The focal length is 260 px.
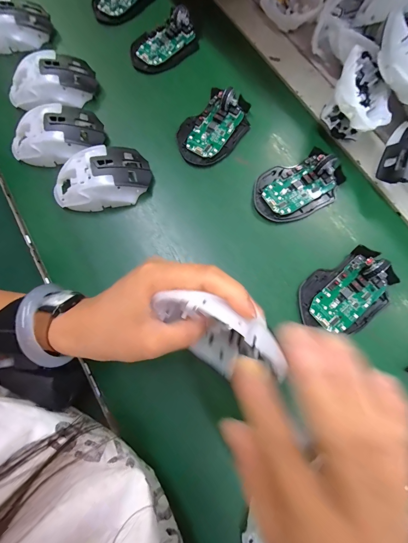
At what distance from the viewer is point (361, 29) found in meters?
0.338

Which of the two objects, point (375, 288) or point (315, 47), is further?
point (315, 47)

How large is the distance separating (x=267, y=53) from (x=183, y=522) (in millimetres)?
582

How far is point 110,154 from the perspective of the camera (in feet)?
0.970

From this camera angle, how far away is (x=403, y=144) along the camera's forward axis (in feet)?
0.940

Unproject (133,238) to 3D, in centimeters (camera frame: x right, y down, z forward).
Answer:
(-8.3, -3.9, 30.5)

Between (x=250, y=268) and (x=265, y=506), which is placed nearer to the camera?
(x=265, y=506)

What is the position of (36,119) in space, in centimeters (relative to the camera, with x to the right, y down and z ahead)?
(-19.7, -17.9, 30.4)

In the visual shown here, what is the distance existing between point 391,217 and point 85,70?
446 mm

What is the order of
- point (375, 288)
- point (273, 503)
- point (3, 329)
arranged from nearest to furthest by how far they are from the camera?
point (273, 503) → point (3, 329) → point (375, 288)

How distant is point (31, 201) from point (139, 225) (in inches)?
5.55

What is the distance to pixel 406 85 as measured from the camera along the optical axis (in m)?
0.268

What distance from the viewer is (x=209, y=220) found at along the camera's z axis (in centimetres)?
30.7

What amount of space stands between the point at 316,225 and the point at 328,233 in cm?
1.8

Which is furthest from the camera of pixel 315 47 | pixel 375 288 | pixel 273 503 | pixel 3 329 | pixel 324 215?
pixel 315 47

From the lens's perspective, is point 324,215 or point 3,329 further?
point 324,215

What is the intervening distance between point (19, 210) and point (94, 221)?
9.5 cm

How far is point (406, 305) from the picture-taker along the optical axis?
13.24 inches

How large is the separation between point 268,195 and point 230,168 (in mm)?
61

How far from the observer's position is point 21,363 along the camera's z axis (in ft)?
0.698

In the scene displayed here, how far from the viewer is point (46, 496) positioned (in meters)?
0.139

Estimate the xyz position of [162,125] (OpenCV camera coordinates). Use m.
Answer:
(-0.057, -0.201, 0.357)

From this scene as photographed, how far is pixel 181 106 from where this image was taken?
1.194 ft
